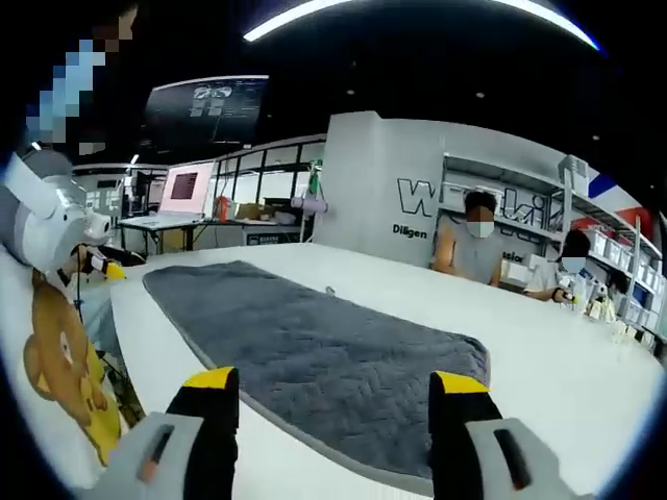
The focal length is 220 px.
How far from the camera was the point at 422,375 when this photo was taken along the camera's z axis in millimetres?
237

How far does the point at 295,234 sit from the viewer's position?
2994 millimetres

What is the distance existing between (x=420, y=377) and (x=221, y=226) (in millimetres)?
2245

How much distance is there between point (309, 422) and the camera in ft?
0.530

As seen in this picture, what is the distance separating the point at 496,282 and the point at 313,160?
3.464 m

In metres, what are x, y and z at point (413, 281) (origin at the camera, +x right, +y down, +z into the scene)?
(0.282, 0.048, 0.748)

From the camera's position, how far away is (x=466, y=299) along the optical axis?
0.617 meters

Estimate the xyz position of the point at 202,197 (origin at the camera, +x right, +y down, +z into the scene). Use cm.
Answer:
(-51.2, -27.7, 71.1)

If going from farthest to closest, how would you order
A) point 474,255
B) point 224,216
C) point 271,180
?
point 271,180 → point 224,216 → point 474,255

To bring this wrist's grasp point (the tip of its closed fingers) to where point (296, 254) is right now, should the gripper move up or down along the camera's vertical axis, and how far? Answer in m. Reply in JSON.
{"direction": "up", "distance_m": 0.115}

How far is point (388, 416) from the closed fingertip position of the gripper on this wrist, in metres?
0.107

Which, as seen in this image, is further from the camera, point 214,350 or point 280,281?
point 280,281

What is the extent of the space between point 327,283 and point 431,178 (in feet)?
8.112

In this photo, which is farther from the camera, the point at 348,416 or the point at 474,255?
the point at 474,255

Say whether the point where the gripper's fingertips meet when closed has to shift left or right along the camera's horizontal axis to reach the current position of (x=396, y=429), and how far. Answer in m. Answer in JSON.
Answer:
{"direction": "right", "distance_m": 0.046}

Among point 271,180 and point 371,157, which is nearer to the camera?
point 371,157

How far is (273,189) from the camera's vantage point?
163.11 inches

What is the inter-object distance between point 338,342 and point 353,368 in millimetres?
60

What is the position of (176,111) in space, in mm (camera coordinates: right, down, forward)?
(-670, -666, 564)

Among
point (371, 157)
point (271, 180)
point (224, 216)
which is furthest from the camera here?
point (271, 180)

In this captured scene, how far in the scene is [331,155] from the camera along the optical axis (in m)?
2.932

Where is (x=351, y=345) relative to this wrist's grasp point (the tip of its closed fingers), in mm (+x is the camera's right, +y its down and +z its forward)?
(13, 54, 169)

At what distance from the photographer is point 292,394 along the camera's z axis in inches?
7.62

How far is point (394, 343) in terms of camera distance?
1.031 feet

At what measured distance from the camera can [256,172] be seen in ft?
14.195

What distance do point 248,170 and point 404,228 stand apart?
150.85 inches

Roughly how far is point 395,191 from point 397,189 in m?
0.040
